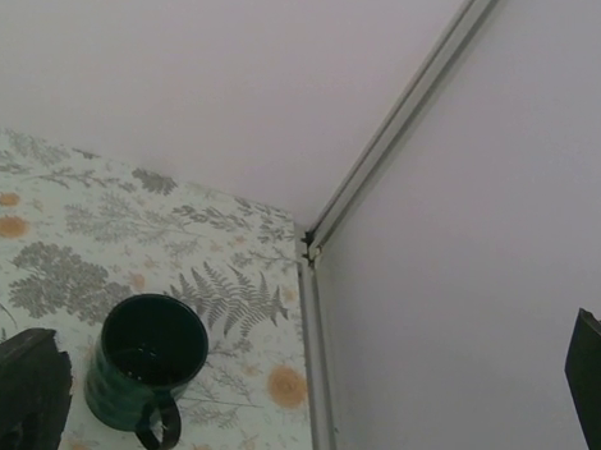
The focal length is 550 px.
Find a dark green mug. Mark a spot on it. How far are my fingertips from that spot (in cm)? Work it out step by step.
Where the fingertips would meet: at (329, 356), depth ≈ 9.5 cm
Dark green mug: at (147, 361), depth ≈ 52.0 cm
Ahead = object depth - fingertip depth = 52.0 - 9.5 = 42.5 cm
Right of the fingertips ≈ -16.4 cm
Down from the fingertips ≈ 15.6 cm
Total distance = √(ahead² + right² + down²) = √(42.5² + (-16.4)² + 15.6²) = 48.2 cm
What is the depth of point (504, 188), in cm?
48.9
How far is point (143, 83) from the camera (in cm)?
63.9
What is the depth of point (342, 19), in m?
0.608
